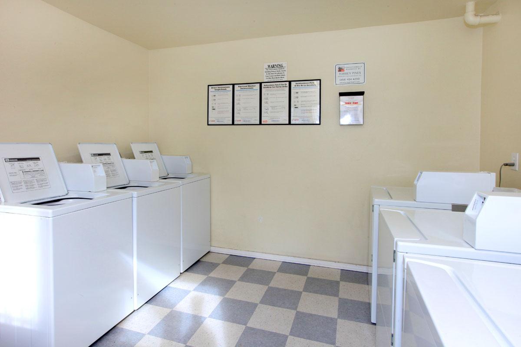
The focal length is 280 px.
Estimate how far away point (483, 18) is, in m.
2.195
